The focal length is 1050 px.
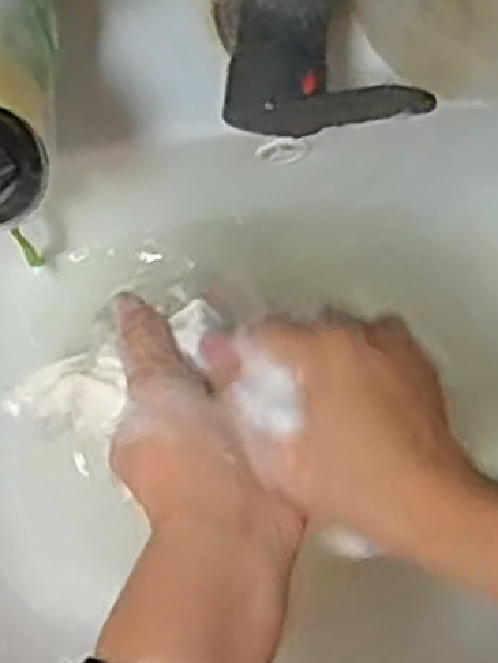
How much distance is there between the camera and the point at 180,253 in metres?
0.621

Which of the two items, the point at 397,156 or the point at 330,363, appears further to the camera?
the point at 397,156

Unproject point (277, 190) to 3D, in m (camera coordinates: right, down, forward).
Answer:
(0.016, -0.082, 0.612)

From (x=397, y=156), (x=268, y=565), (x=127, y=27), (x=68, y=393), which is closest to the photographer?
(x=268, y=565)

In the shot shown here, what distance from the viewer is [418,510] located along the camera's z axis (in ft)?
1.280

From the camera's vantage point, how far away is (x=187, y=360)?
0.438m

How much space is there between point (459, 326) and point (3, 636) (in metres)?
0.301

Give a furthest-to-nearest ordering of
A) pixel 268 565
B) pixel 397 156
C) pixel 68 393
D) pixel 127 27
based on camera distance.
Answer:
1. pixel 397 156
2. pixel 127 27
3. pixel 68 393
4. pixel 268 565

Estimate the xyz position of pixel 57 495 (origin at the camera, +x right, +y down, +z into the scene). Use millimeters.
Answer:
(-108, 92, 591)

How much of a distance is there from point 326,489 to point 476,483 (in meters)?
0.053

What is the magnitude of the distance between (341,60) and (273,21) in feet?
0.324

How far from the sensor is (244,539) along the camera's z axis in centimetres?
38.9

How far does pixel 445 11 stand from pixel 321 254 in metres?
0.160

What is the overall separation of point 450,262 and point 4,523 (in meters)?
0.288

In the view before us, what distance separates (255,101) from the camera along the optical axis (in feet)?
1.521

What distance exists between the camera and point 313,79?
44.9 cm

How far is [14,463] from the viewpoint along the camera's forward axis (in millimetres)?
576

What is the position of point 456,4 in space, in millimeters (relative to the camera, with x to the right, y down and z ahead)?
(101, -160, 517)

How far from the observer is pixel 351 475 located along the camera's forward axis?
1.293ft

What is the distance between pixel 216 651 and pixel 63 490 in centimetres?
24.8

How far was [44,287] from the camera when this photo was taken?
1.971 feet

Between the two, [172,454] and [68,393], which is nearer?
[172,454]

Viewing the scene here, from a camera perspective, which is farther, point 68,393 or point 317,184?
point 317,184
